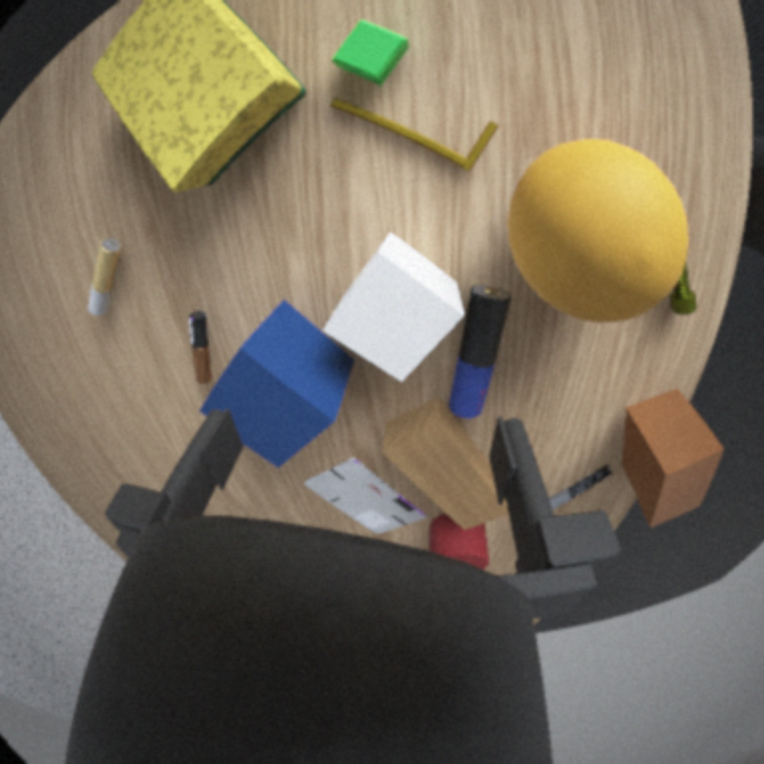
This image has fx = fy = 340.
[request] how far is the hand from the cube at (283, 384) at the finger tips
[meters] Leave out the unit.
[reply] 0.041
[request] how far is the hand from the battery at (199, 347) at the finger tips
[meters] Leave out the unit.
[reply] 0.120
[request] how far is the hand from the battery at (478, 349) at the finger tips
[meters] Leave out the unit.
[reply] 0.070
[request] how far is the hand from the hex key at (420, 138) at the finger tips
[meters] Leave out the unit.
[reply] 0.114
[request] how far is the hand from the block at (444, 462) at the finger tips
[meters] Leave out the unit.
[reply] 0.088
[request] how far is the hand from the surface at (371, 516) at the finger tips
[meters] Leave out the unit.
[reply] 0.179
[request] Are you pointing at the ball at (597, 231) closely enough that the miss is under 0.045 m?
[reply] No.
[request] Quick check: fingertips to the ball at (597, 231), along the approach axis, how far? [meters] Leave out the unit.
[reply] 0.007
